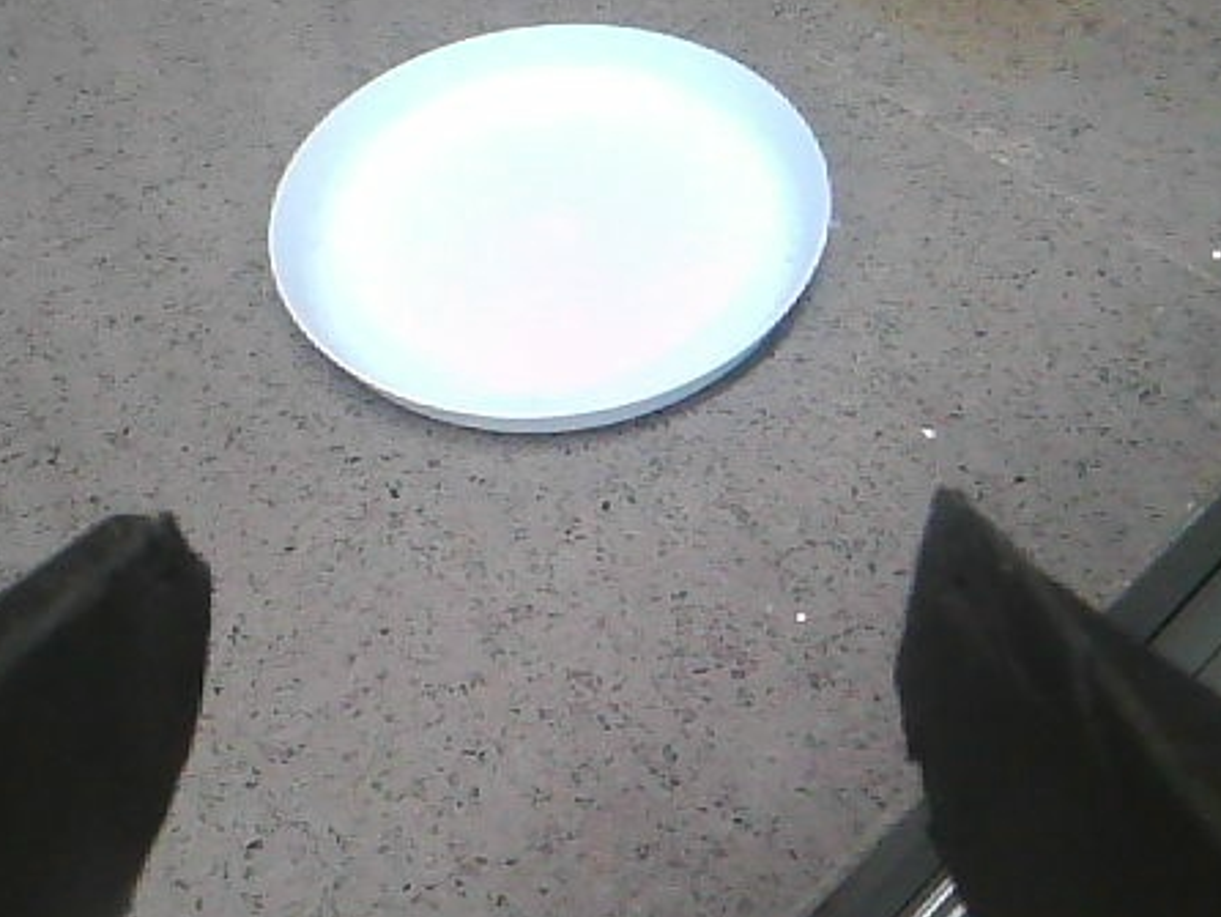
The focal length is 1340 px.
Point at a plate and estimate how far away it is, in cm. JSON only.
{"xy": [543, 228], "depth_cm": 45.2}
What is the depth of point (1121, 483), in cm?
36.9
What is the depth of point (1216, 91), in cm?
47.1
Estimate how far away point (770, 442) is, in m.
0.388
